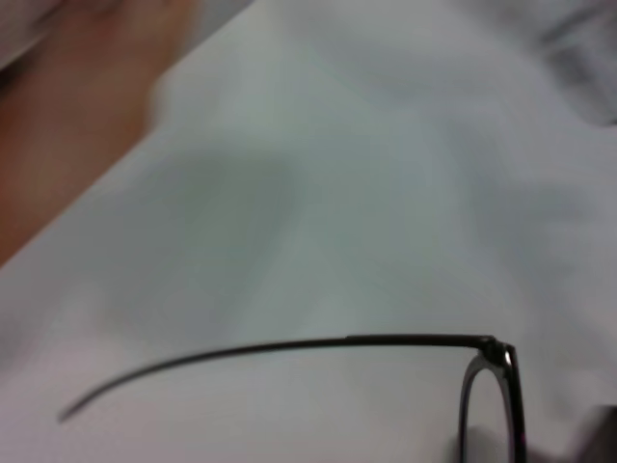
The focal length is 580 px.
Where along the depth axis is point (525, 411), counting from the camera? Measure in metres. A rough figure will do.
about 0.34 metres
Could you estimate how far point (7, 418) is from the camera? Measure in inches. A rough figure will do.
about 9 inches
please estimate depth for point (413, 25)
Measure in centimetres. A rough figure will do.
about 60 centimetres
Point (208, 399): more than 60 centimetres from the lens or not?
nope
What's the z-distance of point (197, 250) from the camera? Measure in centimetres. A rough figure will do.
about 30 centimetres
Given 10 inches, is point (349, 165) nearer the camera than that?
nope
